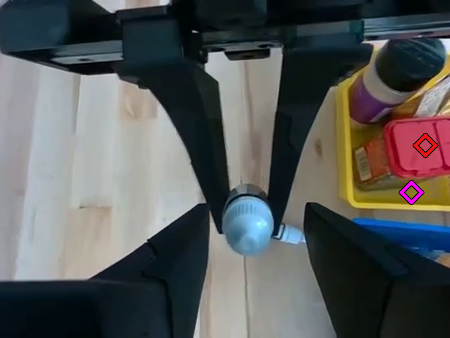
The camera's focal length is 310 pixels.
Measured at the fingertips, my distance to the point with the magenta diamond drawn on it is 25.7 cm.
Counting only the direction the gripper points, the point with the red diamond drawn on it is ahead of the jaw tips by 13.2 cm.
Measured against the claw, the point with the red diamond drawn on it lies right.
